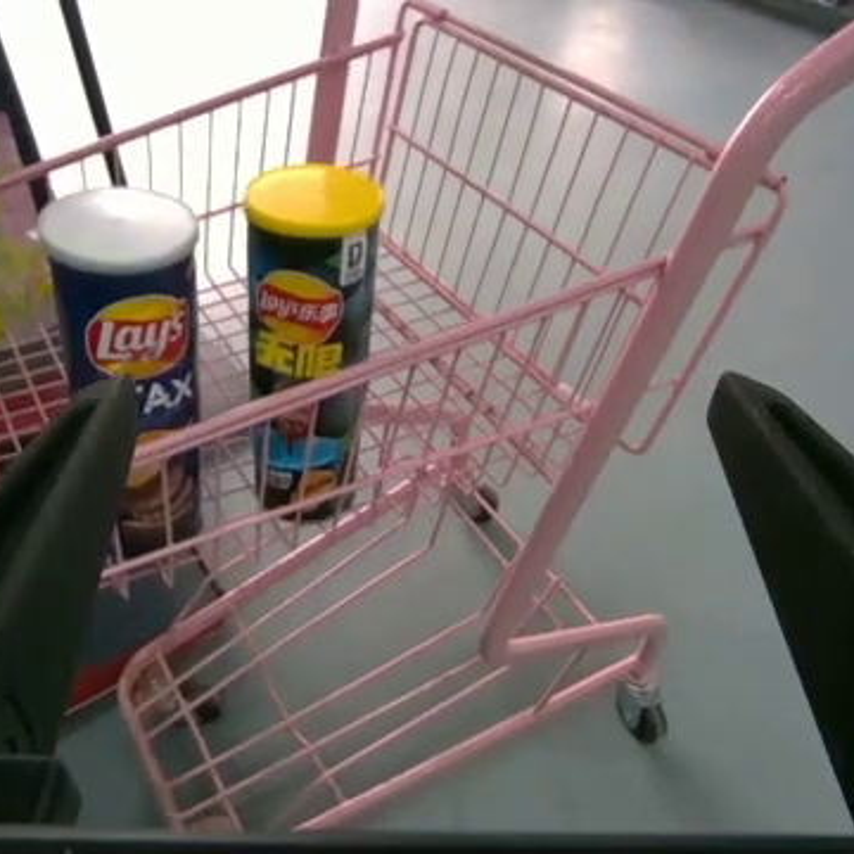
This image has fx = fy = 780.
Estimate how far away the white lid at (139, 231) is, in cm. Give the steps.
Real span ≈ 6.3 cm
Edges: (39, 231), (198, 231)
Span in pixels = 198 - 39 = 159 px
Distance from the camera = focal length × real span / span in pixels = 780 × 6.3 / 159 = 30.9 cm
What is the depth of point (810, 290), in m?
1.69
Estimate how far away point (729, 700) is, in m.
1.06
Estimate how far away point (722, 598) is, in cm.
115.6
